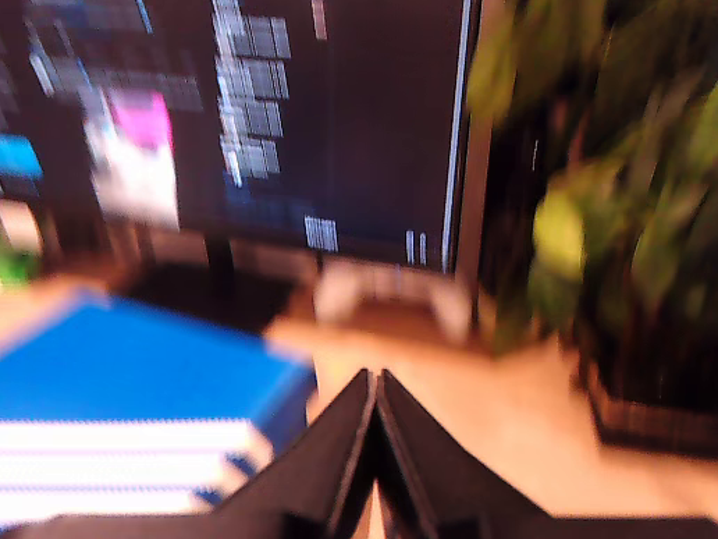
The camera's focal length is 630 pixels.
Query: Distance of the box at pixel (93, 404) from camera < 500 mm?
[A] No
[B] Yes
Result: [B] Yes
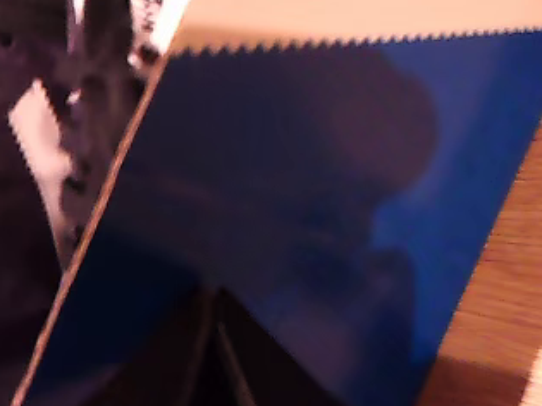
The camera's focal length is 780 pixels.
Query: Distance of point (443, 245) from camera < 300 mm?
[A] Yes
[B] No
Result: [A] Yes
